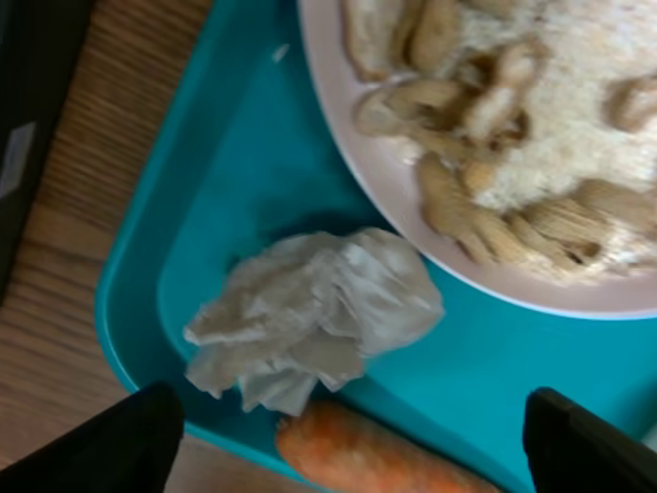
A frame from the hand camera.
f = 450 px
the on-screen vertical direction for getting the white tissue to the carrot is down
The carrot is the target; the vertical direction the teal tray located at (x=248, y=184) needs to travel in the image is down.
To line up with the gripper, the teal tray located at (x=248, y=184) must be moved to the right in this image.
